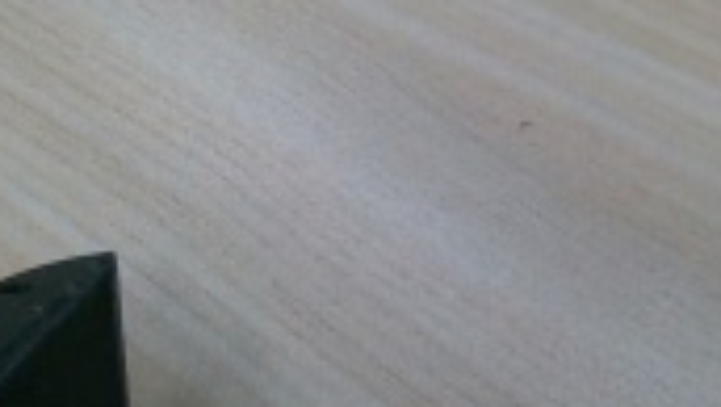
Between the point at <538, 6> and the point at <291, 400>, the nearer to the camera turns out to be the point at <291, 400>.
The depth of the point at <400, 6> is 13 centimeters.
Seen from the camera, the point at <450, 262> lies at a depth of 11 centimeters.
The Euclidean distance from the point at <144, 56> to the point at <400, 6> measures 4 centimeters.
The range from the camera to the point at <404, 86> is 12 centimeters.
The point at <228, 86> appears at a camera distance of 13 centimeters.
The depth at the point at <144, 56> is 13 centimeters.
The distance separating the point at <450, 262> and the point at <404, 86> is roughly 3 centimeters.
